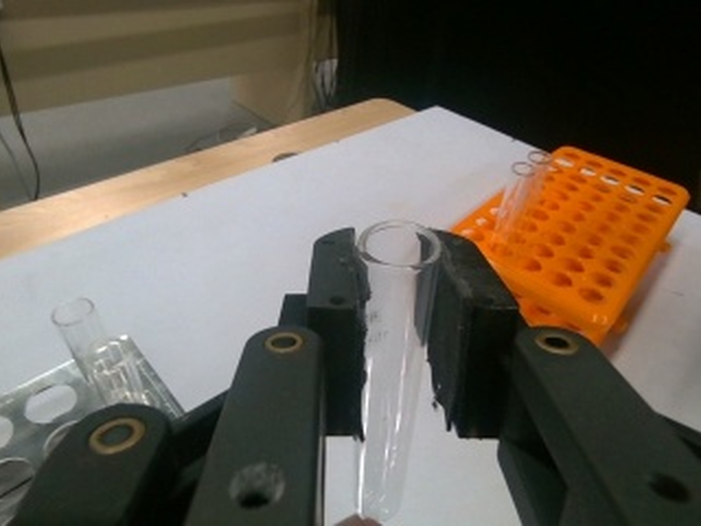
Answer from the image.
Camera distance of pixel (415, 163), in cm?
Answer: Estimated at 54 cm.
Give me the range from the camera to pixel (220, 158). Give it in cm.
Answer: Pixel (220, 158) sits about 54 cm away.
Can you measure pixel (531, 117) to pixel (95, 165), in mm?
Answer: Close to 1483 mm.
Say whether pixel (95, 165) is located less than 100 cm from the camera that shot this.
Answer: no
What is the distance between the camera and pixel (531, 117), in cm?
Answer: Its depth is about 122 cm.
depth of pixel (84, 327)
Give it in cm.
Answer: About 18 cm from the camera.
